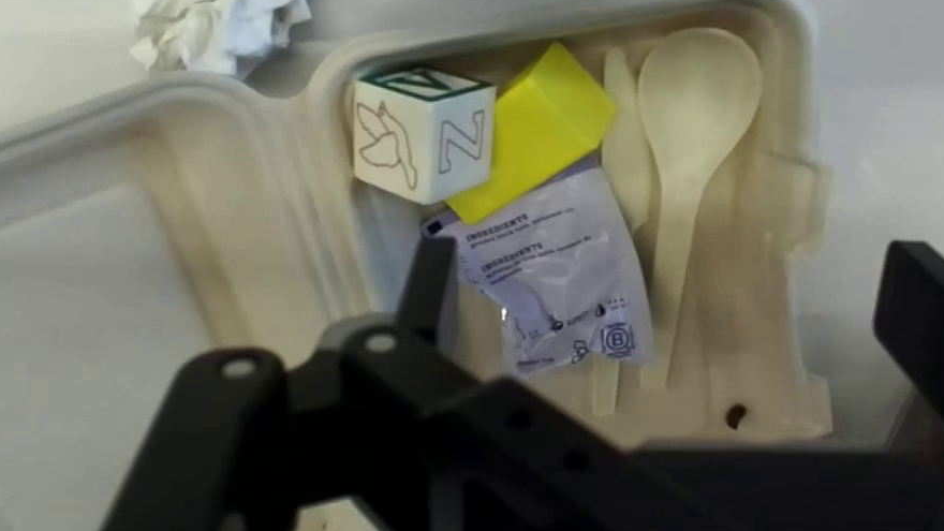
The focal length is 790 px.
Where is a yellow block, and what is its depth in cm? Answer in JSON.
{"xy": [543, 132], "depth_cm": 23.3}
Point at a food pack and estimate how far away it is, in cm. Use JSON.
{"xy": [736, 279], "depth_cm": 27.5}
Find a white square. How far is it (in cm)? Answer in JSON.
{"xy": [424, 138], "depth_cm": 21.6}
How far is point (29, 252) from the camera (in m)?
0.24
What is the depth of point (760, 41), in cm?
24.0
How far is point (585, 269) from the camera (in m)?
0.27
